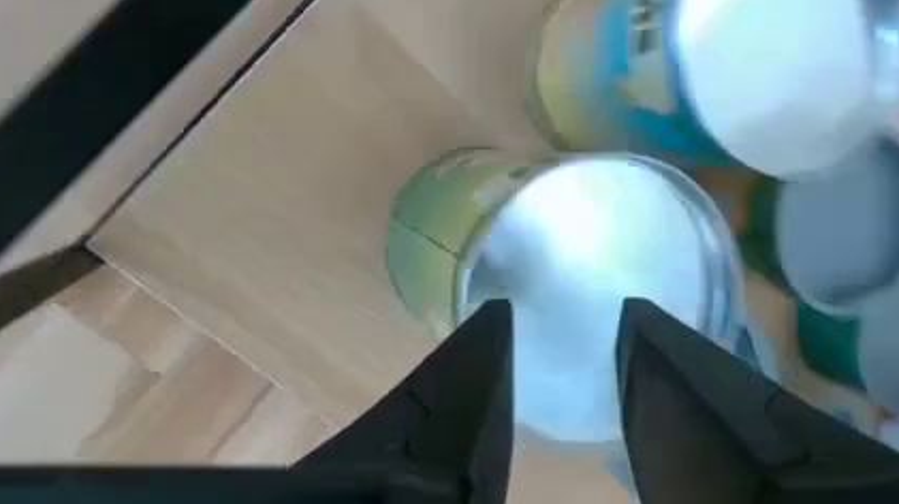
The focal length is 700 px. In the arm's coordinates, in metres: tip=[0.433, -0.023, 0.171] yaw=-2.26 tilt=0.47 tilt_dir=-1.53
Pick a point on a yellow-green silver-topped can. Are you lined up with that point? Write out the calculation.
Yellow-green silver-topped can: at (588, 287)
Going straight down, the gripper lands at: (455, 278)
Offset right in the image ~ 0.021 m
Offset up in the image ~ 0.002 m
Image right, in the arm's axes = (cos(yaw), sin(yaw)) = (cos(-2.26), sin(-2.26)) = (-0.636, -0.772)
Image up, in the arm's axes = (-sin(yaw), cos(yaw)) = (0.772, -0.636)
Move = offset right * image right + offset up * image up = 0.021 * (-0.636, -0.772) + 0.002 * (0.772, -0.636) = (-0.012, -0.017) m
Goal = tip + move = (0.433, -0.023) + (-0.012, -0.017) = (0.421, -0.040) m
Length of the move = sqrt((-0.012)**2 + (-0.017)**2) = 0.021 m
Lined up (within 0.02 m)? 0.021 >= 0.02, so no
